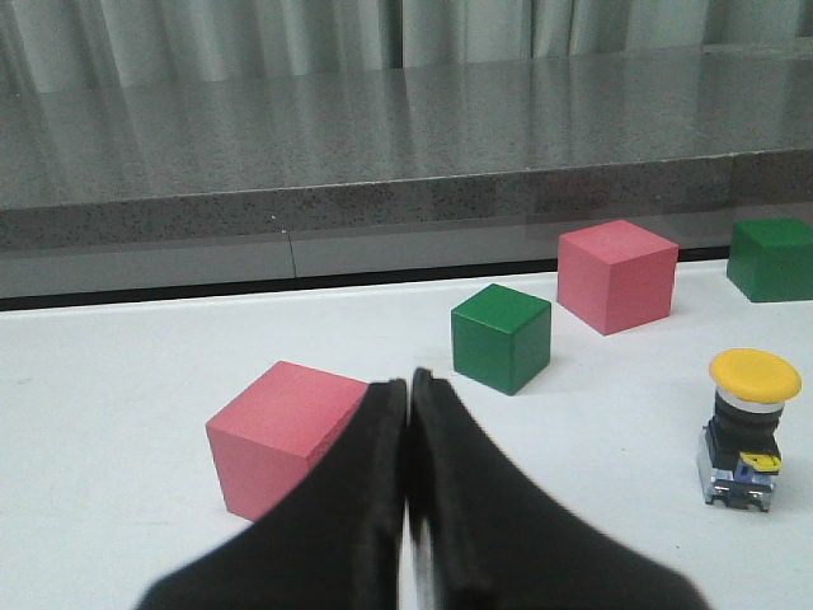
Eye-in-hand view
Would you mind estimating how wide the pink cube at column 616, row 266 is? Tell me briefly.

81 millimetres or so.

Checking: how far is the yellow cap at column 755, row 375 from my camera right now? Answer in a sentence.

It's 289 millimetres away.

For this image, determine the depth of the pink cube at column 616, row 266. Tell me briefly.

429 millimetres or so.

